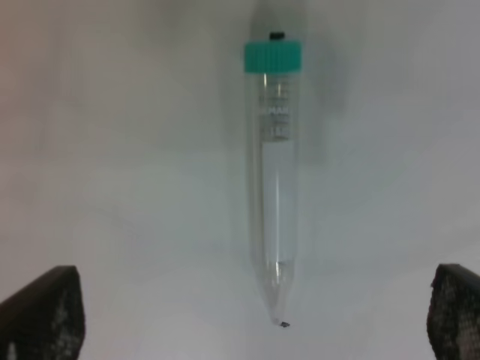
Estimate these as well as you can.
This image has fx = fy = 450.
Q1. how far sideways is the teal-green cap from the tool tip
A1. Right 0.3 inches.

Q2. Estimate the vertical offset, in the tool frame, from the end-effector axis to the teal-green cap.
A2. Up 2.1 inches.

Q3. Tell me which way, left or right, the TCP should go for the test tube.
A3. Right.

